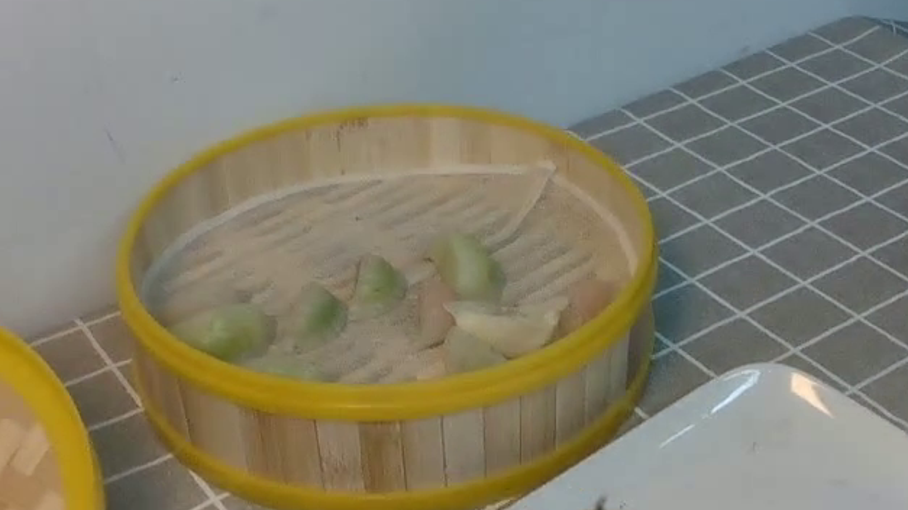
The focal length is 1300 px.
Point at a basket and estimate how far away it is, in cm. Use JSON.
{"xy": [388, 446], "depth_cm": 54.2}
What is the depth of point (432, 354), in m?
0.607
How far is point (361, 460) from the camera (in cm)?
54.7
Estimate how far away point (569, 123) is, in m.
0.867
